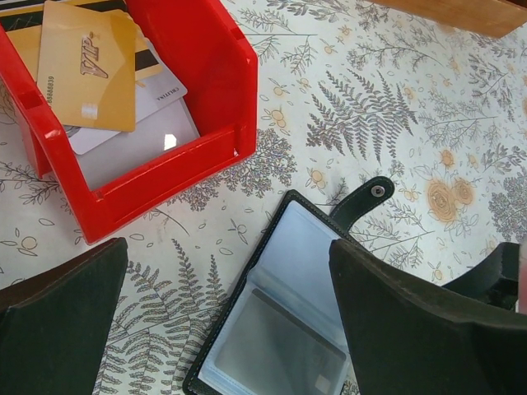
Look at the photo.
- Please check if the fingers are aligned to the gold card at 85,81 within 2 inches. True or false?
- false
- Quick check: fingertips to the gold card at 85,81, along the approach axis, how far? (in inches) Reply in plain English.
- Around 4.2 inches forward.
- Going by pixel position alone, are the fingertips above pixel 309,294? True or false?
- True.
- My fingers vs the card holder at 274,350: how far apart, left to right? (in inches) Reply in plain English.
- Around 1.1 inches right.
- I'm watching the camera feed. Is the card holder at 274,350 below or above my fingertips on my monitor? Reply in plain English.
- The card holder at 274,350 appears below the fingertips in the image.
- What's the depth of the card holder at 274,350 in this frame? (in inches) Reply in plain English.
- 9.0 inches from the camera.
